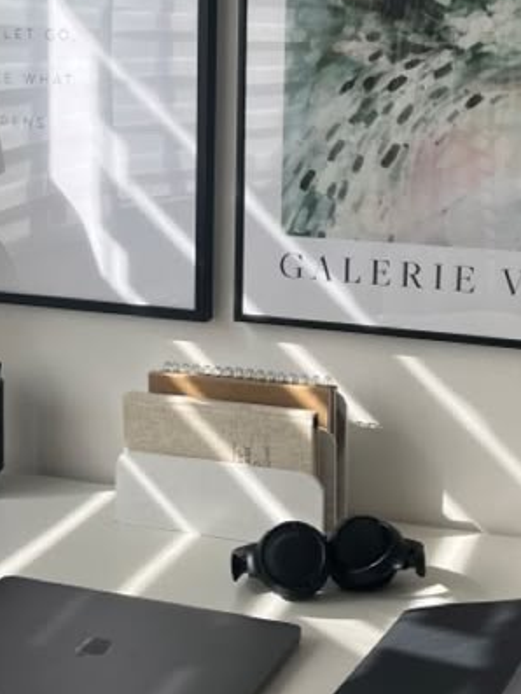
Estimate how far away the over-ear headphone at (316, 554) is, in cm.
149.0
